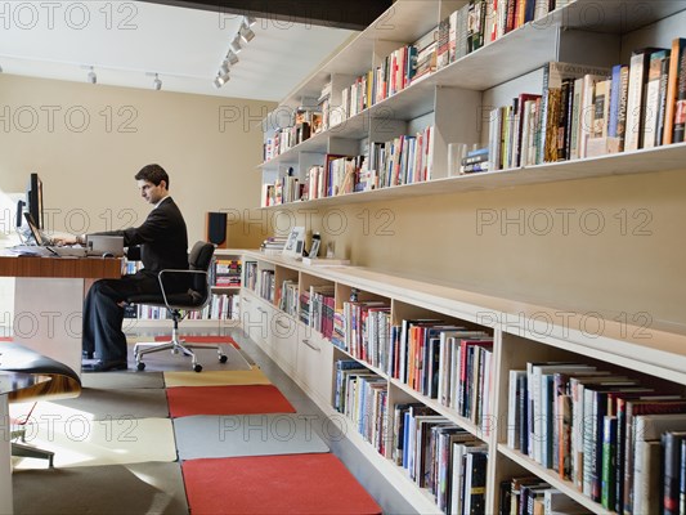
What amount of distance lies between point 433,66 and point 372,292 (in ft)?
3.58

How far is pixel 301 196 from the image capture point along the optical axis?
16.8ft

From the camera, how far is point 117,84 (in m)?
6.91

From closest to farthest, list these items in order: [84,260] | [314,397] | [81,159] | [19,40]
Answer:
[84,260] < [314,397] < [19,40] < [81,159]

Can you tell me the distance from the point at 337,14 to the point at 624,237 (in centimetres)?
292

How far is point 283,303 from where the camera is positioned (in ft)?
15.1

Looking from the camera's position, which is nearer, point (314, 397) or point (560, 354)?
point (560, 354)

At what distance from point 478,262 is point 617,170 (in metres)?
1.01

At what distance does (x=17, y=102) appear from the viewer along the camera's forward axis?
6625 millimetres

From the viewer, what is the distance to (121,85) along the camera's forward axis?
22.8 ft

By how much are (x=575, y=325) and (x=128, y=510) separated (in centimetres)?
172

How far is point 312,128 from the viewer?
480cm

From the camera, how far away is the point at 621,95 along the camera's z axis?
1624mm

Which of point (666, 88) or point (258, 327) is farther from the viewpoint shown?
point (258, 327)

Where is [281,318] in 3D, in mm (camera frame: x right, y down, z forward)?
(-475, 470, 4638)

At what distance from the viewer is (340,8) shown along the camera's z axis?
13.8 feet

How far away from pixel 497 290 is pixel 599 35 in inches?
43.4

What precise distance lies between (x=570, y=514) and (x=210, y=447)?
184 centimetres

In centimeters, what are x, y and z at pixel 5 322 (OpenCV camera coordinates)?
(-339, 65, 608)

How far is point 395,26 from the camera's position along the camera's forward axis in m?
3.30

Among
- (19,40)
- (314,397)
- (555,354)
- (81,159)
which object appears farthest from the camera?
(81,159)

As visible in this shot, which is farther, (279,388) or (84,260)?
(279,388)

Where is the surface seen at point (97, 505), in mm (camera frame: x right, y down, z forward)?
(-923, 931, 2269)
